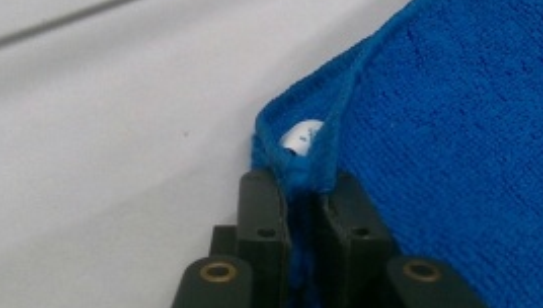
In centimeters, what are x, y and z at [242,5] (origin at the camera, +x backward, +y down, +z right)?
(-14.8, -4.9, -1.0)

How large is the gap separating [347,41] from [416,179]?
0.202 ft

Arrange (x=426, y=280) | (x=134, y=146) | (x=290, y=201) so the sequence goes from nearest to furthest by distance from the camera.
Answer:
(x=426, y=280), (x=290, y=201), (x=134, y=146)

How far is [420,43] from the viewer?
0.134m

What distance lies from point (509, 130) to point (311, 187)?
2.84 inches

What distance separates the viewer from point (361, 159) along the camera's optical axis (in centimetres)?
10.9

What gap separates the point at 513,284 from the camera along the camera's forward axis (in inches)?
4.05

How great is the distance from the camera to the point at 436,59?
13.3 centimetres

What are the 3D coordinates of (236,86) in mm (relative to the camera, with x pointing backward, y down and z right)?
(-133, -20, -11)

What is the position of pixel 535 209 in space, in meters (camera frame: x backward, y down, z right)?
(-0.116, 0.015, 0.068)

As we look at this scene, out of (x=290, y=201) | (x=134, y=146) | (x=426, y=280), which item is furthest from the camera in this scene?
(x=134, y=146)

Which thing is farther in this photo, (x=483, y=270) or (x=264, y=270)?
(x=483, y=270)

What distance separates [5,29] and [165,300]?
0.290ft

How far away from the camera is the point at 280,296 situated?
2.90 inches

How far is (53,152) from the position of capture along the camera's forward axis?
0.359ft

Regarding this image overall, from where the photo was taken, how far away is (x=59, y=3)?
0.427ft

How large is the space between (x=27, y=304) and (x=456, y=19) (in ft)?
0.472

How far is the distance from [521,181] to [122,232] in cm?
10.5

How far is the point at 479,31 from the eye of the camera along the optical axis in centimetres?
14.4

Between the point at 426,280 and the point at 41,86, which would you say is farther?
the point at 41,86

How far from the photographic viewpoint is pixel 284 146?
10.1cm

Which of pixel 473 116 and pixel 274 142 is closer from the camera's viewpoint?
pixel 274 142
